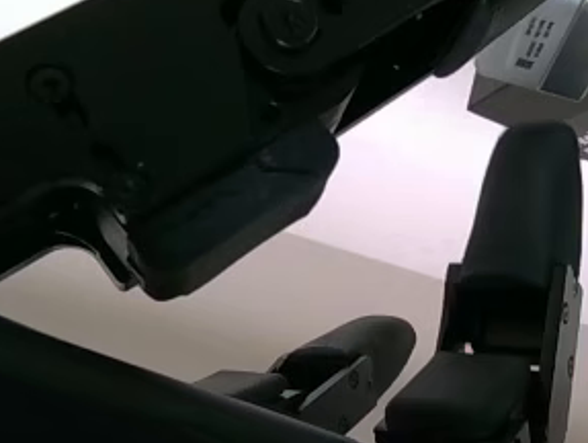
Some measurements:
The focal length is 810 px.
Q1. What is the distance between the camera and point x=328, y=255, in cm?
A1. 70.4 cm

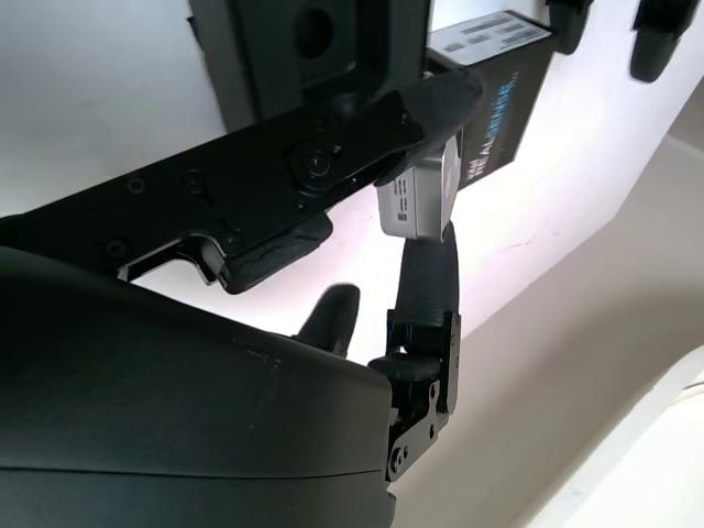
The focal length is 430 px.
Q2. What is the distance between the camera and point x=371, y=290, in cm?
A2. 38.6 cm

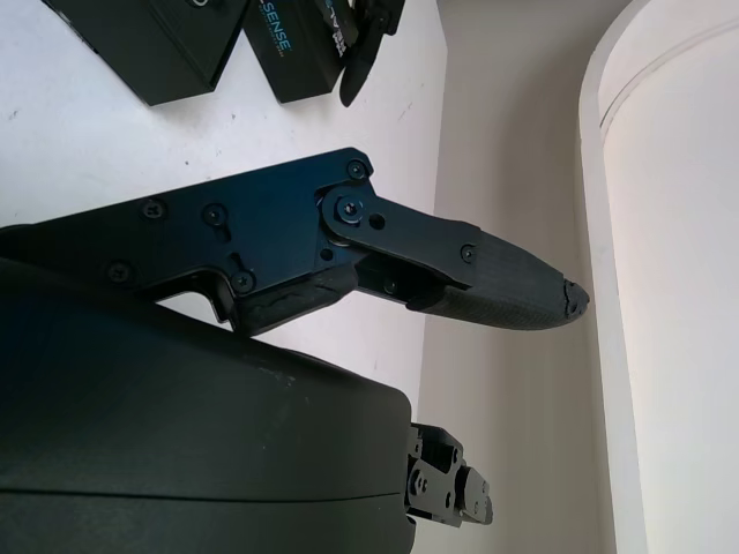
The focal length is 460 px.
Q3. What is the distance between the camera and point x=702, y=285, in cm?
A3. 63.2 cm

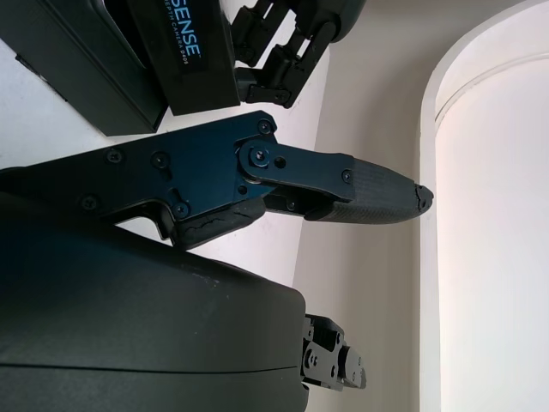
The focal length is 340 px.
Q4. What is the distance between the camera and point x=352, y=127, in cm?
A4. 87.6 cm

